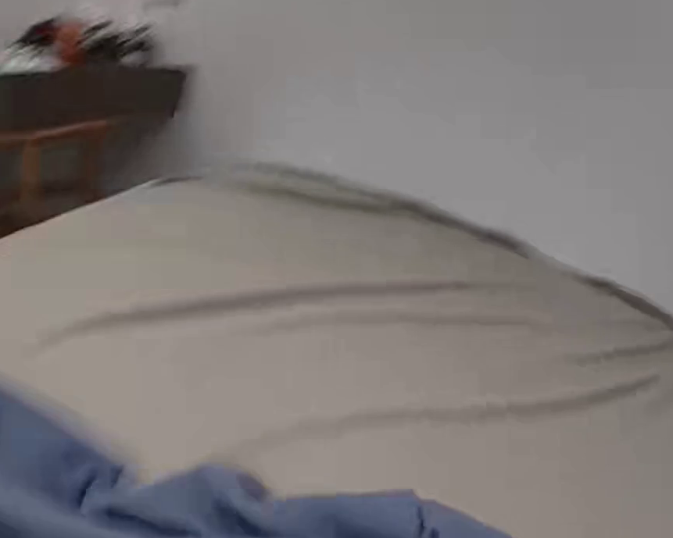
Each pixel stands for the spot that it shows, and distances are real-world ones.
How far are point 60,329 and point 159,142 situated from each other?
3.646ft

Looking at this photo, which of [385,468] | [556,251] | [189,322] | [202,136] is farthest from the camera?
[202,136]

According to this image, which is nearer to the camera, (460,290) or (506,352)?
(506,352)

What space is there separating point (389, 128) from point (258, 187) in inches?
14.58

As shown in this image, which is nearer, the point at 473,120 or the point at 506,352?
the point at 506,352

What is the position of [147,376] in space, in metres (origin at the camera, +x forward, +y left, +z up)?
(0.385, 0.177, -0.088)

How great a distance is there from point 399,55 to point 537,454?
102.3 cm

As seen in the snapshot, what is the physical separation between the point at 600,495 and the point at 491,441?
13.0 cm

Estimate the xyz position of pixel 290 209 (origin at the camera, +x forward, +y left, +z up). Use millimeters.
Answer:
(933, 97, 124)

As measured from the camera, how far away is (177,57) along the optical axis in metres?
1.278

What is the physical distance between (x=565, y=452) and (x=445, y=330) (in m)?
0.239

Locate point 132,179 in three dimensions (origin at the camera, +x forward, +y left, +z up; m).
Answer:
(1.465, 0.704, 0.335)

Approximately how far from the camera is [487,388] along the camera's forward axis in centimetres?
47.8

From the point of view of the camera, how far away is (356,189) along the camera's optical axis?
1.223 metres

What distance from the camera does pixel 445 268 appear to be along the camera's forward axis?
2.695 ft

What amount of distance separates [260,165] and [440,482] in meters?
1.120

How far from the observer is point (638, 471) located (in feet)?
1.254

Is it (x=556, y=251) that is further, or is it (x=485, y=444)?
(x=556, y=251)

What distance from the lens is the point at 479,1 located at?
0.976 metres

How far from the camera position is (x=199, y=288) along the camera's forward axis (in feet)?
1.809

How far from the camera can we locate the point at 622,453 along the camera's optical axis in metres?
0.410

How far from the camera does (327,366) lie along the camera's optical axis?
1.494ft

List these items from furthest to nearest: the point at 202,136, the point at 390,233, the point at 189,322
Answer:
the point at 202,136
the point at 390,233
the point at 189,322
